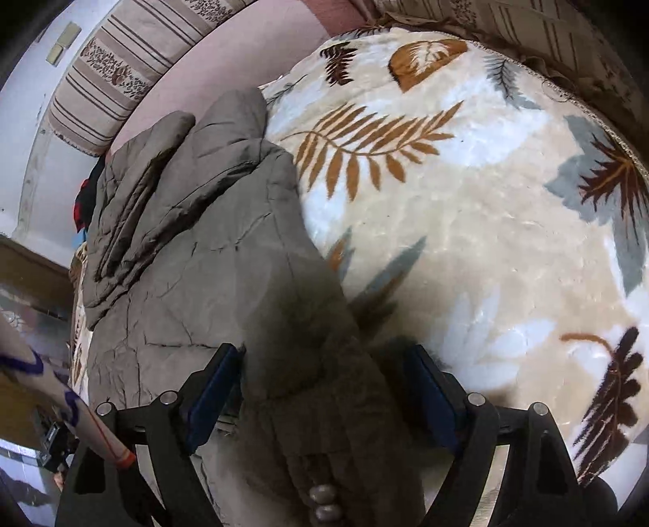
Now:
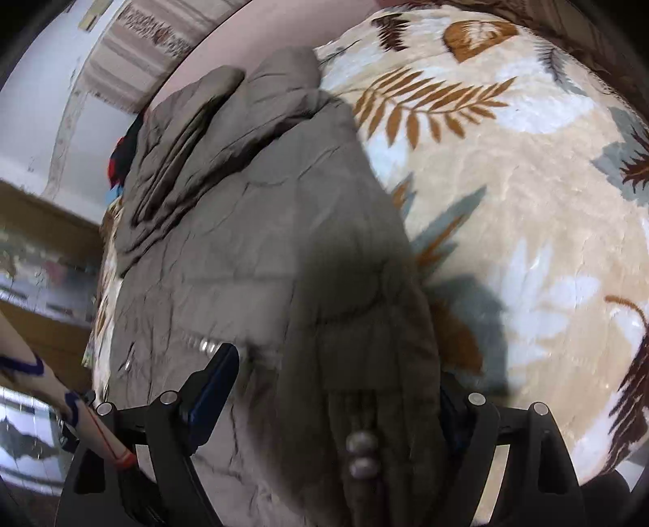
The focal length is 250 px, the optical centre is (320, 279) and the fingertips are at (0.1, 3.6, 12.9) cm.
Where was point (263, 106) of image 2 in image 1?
[208, 161]
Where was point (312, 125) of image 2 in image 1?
[249, 183]
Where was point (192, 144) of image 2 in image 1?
[144, 201]
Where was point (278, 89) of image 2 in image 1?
[221, 142]
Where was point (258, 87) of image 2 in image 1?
[203, 139]
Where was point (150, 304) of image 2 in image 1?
[119, 361]
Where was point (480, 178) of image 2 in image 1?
[419, 228]
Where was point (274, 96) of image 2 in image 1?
[218, 149]
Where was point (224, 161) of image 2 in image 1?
[174, 220]
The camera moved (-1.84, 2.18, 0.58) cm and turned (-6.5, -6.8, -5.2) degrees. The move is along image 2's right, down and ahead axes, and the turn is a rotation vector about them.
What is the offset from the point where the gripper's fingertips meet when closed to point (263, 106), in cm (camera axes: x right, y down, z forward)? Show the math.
Same point in image 1: (208, 161)
Lens distortion: too large to triangulate
Depth by eye ≈ 19.0 cm
Right of the camera ≈ -5.4 cm
Down from the camera ≈ -16.4 cm
From the fingertips = (right, down, depth) - fingertips = (-5.4, -16.4, 19.0) - (0.1, 3.6, 12.9) = (-5.5, -20.0, 6.1) cm
Between the fingers? no
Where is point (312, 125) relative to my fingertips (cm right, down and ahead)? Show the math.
Same point in image 1: (249, 183)
Lens distortion: too large to triangulate
Depth by eye ≈ 16.9 cm
Right of the camera ≈ -0.6 cm
Down from the camera ≈ -12.2 cm
From the fingertips = (right, down, depth) - fingertips = (-0.6, -12.2, 16.9) - (0.1, 3.6, 12.9) = (-0.7, -15.8, 4.0) cm
Between the fingers? no
